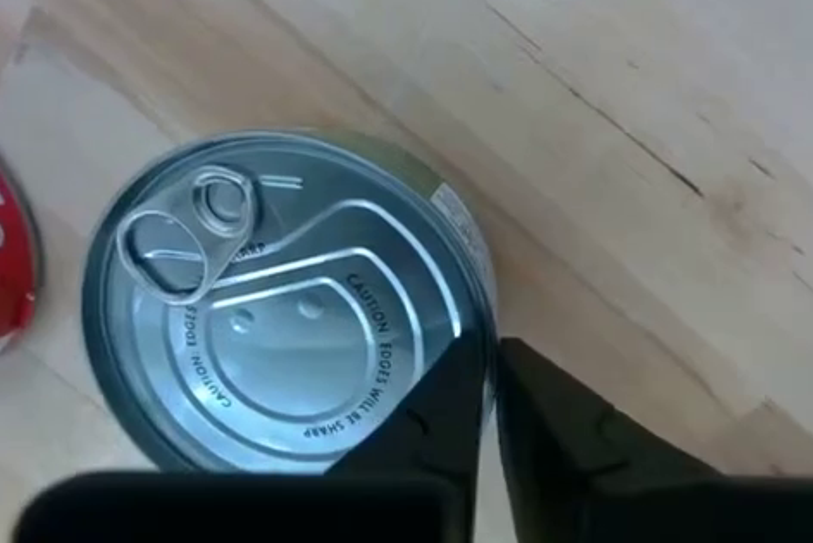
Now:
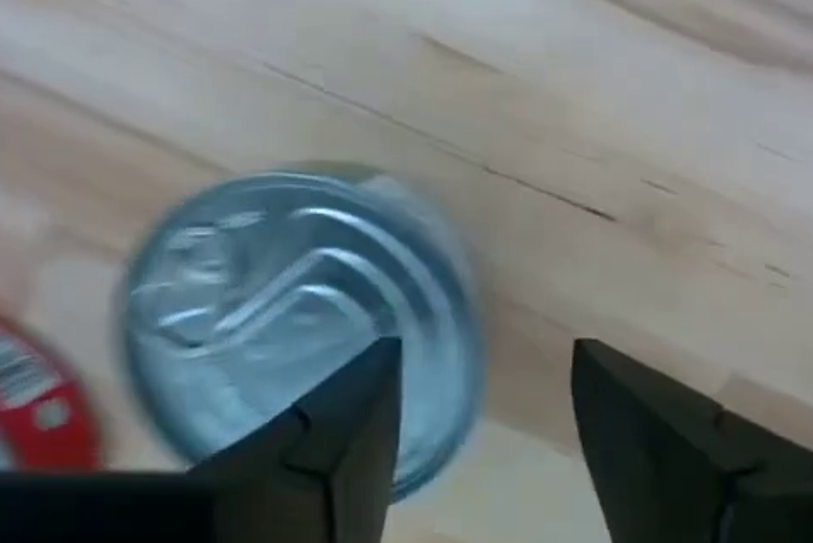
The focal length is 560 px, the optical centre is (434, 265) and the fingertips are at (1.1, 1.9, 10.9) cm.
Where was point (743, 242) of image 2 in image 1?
out of view
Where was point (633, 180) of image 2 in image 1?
[738, 154]
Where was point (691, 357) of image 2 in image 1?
[729, 368]
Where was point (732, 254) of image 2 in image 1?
[810, 265]
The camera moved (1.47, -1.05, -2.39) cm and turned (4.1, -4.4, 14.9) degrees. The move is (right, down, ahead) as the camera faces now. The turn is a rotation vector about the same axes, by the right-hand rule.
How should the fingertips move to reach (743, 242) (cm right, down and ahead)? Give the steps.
Same point in image 1: out of view, so can't triangulate
Estimated depth ≈ 13.3 cm
Right of the camera = (x − centre x) × depth ÷ focal length = (743 − 434) × 13.3 ÷ 560 = 7.3 cm
Down from the camera = (y − centre y) × depth ÷ focal length = (242 − 265) × 13.3 ÷ 560 = -0.5 cm
From the fingertips = (right, down, depth) − fingertips = (7.3, -0.5, 13.3) − (1.1, 1.9, 10.9) = (6.2, -2.4, 2.4) cm
Between the fingers? no
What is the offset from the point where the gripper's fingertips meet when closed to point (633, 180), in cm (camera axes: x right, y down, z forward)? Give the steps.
Same point in image 1: (738, 154)
Lens distortion: small
Corrected for the turn = (738, 154) rotated by (-4.1, 4.4, -14.9) degrees = (755, 109)
Disparity in x = 755 − 633 = 122 px
Pixels from centre = 755 − 434 = 321 px
Depth = (focal length × move right − pixels from centre × move ahead) ÷ disparity = (560 × 1.47 − 321 × (-2.39)) ÷ 122 = (823.2 − (-767.19)) ÷ 122 = 1590.39 ÷ 122 = 13.0 cm
Right of the camera = (x − centre x) × depth ÷ focal length = (633 − 434) × 13.0 ÷ 560 = 4.6 cm
Down from the camera = (y − centre y) × depth ÷ focal length = (180 − 265) × 13.0 ÷ 560 = -2.0 cm
From the fingertips = (right, down, depth) − fingertips = (4.6, -2.0, 13.0) − (1.1, 1.9, 10.9) = (3.5, -3.9, 2.1) cm
Between the fingers? no
